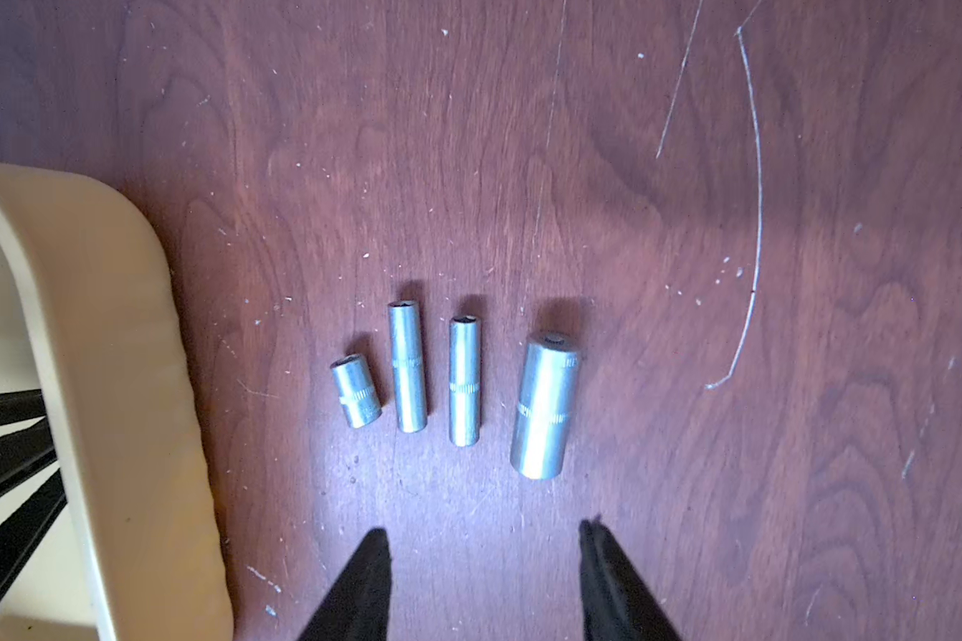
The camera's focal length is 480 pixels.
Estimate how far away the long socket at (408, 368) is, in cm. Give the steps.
Actual size: about 4.8 cm
Opposite edges: (403, 300), (413, 432)
Size in the image = sqrt((413 - 403)^2 + (432 - 300)^2) = 132 px
Distance = focal length * actual size / size in the image = 480 * 4.8 / 132 = 17.5 cm
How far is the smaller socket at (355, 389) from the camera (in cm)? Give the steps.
Actual size: about 2.5 cm
Opposite edges: (345, 357), (366, 424)
Size in the image = sqrt((366 - 345)^2 + (424 - 357)^2) = 70 px
Distance = focal length * actual size / size in the image = 480 * 2.5 / 70 = 17.1 cm
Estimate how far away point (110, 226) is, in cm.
17.4
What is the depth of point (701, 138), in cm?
16.1
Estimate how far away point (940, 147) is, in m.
0.150
